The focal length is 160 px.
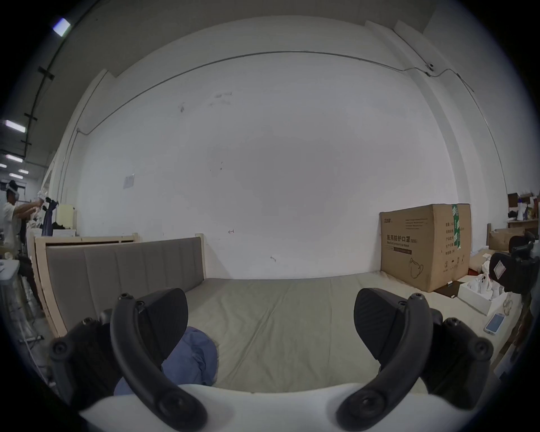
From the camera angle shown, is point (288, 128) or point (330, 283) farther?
point (288, 128)

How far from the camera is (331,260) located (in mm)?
1159

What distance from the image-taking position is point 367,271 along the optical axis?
112.1 cm

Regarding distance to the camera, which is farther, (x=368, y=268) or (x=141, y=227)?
(x=141, y=227)

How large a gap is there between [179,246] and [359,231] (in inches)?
52.03

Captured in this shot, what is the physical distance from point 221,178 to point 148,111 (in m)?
1.779

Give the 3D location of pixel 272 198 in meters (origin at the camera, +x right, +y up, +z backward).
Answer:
(0.017, 0.138, -1.233)

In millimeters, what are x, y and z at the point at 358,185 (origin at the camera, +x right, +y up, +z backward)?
(719, 254, -1169)

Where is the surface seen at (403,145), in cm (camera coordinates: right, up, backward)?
(133.4, 71.0, -112.7)

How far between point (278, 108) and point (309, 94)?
1.237 ft

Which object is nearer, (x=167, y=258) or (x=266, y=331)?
(x=266, y=331)

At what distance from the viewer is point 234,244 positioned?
48.88 inches

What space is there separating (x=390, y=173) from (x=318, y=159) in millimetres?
698

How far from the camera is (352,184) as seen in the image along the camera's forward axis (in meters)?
1.175

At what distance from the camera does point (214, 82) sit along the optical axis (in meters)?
1.397

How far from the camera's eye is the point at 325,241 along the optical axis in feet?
3.850

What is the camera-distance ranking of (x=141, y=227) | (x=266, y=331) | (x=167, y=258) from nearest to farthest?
(x=266, y=331), (x=167, y=258), (x=141, y=227)

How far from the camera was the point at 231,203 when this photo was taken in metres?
1.264

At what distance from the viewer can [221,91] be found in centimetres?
136.8

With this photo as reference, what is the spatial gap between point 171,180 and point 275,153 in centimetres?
102.8

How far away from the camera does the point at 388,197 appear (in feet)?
3.716

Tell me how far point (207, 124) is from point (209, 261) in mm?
1303

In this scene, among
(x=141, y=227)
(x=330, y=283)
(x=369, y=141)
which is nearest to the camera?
(x=330, y=283)
